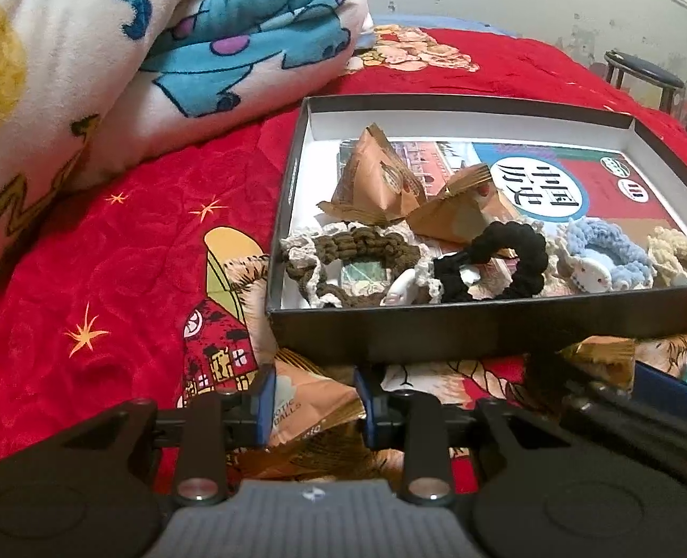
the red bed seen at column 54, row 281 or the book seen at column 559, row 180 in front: The red bed
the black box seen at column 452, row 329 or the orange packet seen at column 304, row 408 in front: The orange packet
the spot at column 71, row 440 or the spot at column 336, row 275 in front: The spot at column 71, row 440
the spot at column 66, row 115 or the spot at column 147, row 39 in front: The spot at column 66, row 115
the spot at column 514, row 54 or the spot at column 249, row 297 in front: The spot at column 249, row 297
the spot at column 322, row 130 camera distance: 31 cm
